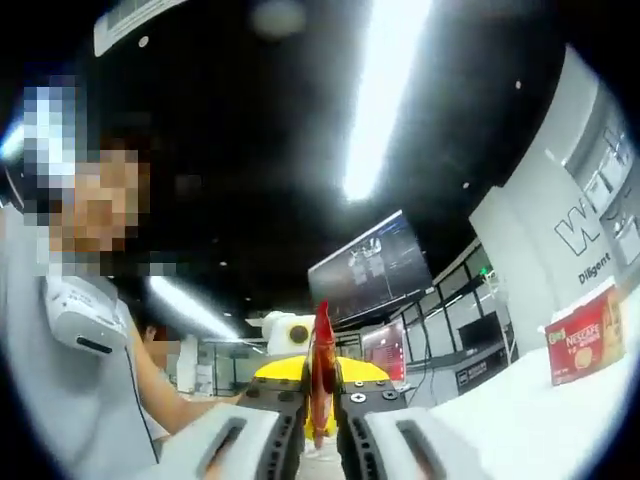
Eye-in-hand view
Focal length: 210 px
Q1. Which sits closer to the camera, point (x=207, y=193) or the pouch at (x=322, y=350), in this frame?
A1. The pouch at (x=322, y=350).

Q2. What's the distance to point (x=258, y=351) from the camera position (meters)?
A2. Roughly 5.130 m.

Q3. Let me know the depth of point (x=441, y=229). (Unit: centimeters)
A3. Roughly 288.3 cm.

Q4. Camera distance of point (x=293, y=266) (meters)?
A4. Roughly 3.456 m.

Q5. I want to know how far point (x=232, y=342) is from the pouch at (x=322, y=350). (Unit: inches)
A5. Roughly 239.7 in.

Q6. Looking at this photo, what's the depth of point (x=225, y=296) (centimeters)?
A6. Roughly 415.5 cm.

